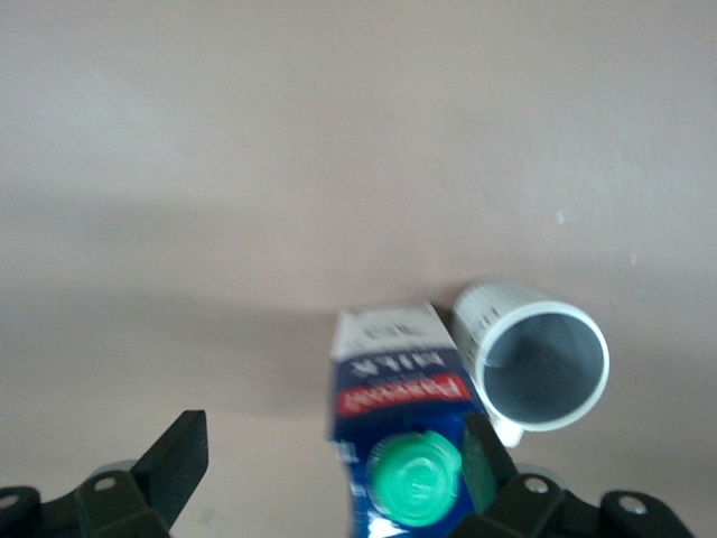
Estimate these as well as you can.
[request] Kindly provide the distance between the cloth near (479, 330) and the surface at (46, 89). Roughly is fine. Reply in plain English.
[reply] I can't spot any cloth.
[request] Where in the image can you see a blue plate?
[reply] I don't see the blue plate anywhere in the frame.
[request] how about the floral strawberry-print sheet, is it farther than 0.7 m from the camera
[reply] This image doesn't seem to have a floral strawberry-print sheet in it.
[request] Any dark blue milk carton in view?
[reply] yes
